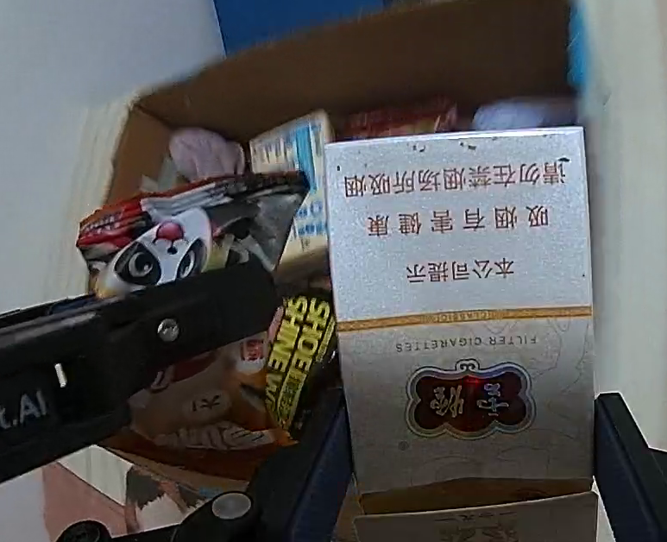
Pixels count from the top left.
(1) Estimate how far from the lens the point at <61, 514> is. A rough figure will do.
Solution: 57 centimetres
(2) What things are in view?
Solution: Cigarette pack, panda packet, shoe shine wipes, other packets, cardboard box, gripper
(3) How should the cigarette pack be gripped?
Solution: Gently by its sides, without crushing it
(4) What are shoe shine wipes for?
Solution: Cleaning and polishing shoes
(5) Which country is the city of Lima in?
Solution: Lima is in Peru.
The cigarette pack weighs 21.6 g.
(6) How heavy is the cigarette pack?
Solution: The cigarette pack weighs 21.6 g.
(7) Estimate the camera's range to the box near <337, 61>. A rough figure will do.
Solution: 29 centimetres
